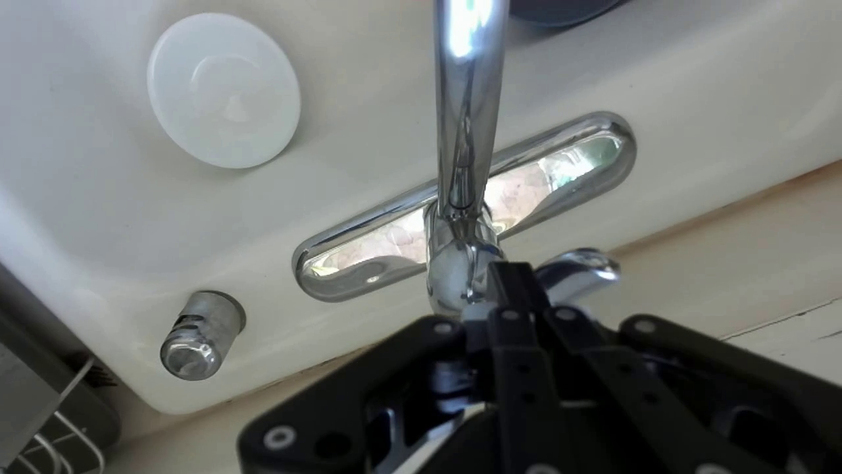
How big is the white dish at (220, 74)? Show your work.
Physical size ≈ 13.4 cm
Edge pixels: (174, 140), (273, 41)
Apparent size = √((273 − 174)² + (140 − 41)²) = 140 px
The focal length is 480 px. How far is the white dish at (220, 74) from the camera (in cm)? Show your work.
Depth = focal length × physical size ÷ apparent size = 480 × 13.4 ÷ 140 = 45.9 cm
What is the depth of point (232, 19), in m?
0.425
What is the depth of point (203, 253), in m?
0.364
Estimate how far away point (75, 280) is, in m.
0.358
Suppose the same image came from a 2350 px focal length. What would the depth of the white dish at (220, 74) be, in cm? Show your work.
Depth = focal length × physical size ÷ apparent size = 2350 × 13.4 ÷ 140 = 224.9 cm
